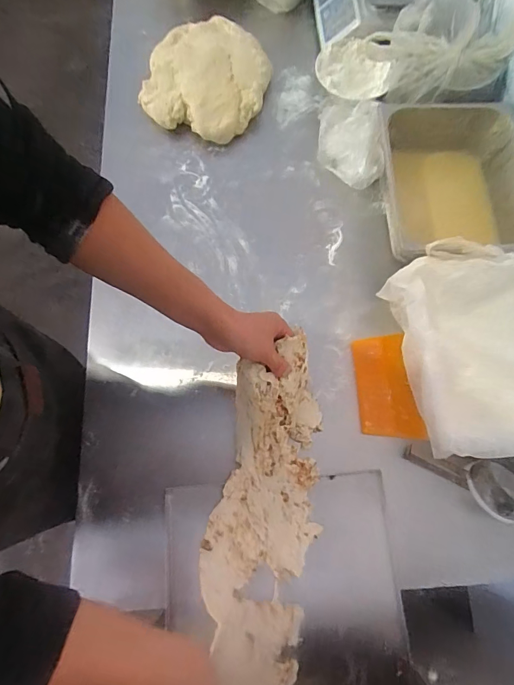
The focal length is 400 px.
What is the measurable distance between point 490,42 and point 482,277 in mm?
489

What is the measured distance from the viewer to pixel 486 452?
564mm

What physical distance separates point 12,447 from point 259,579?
1.332ft

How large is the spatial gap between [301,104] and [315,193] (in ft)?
0.817

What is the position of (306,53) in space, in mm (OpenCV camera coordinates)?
(124, -717, 1033)

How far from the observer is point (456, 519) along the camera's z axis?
2.036ft

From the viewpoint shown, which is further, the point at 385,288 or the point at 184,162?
the point at 184,162

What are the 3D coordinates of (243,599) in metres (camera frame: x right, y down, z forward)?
(-0.019, 0.379, 0.574)

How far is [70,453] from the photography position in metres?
0.761

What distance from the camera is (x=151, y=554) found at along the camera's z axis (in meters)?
0.659

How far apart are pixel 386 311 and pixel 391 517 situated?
35.7 centimetres

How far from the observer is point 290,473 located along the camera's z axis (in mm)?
627

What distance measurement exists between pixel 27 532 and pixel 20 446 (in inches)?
10.34

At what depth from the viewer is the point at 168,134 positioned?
923mm

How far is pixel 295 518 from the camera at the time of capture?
24.22 inches

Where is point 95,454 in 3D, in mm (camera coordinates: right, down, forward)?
(-269, 189, 669)

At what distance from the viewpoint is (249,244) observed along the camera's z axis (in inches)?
31.83

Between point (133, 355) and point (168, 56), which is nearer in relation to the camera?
point (133, 355)

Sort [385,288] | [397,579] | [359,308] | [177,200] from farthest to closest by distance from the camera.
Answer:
[177,200] → [359,308] → [385,288] → [397,579]

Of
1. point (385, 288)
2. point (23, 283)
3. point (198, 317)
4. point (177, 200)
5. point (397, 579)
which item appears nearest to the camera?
point (198, 317)

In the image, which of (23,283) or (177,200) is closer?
(177,200)

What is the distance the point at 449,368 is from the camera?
626 millimetres

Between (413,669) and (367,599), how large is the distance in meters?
0.100
